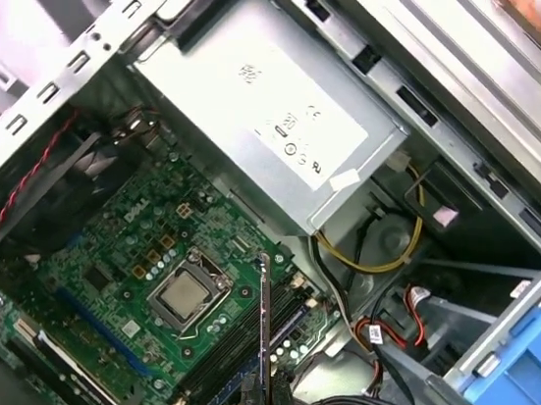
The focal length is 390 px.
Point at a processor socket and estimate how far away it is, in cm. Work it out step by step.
Pixel: (195, 286)
Edge pixels: (165, 320), (215, 265)
Size in pixels = sqrt((215 - 165)^2 + (320 - 265)^2) = 74 px
Real size: about 6.6 cm
Distance from the camera = focal length * real size / size in pixels = 390 * 6.6 / 74 = 34.8 cm
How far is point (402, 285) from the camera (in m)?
0.35
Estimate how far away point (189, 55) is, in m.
0.21
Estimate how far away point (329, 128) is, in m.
0.21
